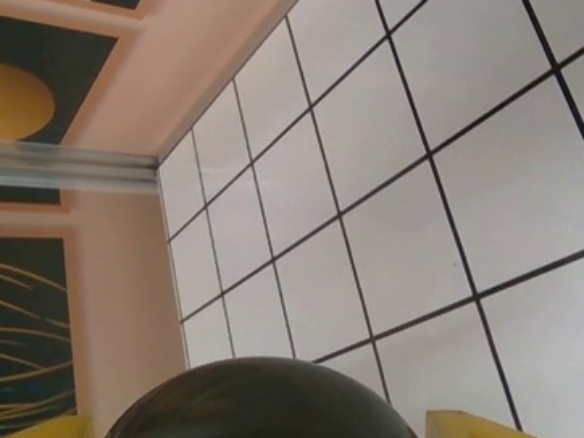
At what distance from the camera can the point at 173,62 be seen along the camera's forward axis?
670mm

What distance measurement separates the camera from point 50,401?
0.684 m

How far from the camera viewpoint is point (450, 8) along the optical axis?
1.398ft

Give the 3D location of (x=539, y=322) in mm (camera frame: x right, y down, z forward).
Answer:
(139, 58, 368)

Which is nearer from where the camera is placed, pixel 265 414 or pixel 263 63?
pixel 265 414

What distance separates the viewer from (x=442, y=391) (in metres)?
0.422

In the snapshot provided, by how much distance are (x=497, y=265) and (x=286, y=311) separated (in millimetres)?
223

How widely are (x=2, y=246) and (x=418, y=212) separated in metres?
0.509

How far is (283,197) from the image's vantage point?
1.889 feet

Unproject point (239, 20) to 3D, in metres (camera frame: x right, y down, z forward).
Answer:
(-0.052, -0.196, 0.625)

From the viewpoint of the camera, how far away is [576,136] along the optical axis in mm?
354

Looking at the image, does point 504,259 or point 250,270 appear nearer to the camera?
point 504,259

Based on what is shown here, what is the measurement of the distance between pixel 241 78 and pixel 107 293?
12.58 inches

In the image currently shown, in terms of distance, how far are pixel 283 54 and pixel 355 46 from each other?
0.329ft

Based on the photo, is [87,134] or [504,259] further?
[87,134]

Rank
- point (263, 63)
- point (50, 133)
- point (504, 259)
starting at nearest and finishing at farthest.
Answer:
point (504, 259)
point (263, 63)
point (50, 133)

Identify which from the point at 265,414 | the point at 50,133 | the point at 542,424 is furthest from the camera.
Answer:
the point at 50,133

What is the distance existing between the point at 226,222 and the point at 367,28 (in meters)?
0.254

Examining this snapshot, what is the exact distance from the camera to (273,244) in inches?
23.05

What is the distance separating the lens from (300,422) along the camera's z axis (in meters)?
0.079

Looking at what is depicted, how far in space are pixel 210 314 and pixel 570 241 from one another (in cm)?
41.1

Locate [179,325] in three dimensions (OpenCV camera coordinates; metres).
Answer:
(-0.131, 0.124, 0.736)

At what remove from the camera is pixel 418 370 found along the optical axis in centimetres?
44.0
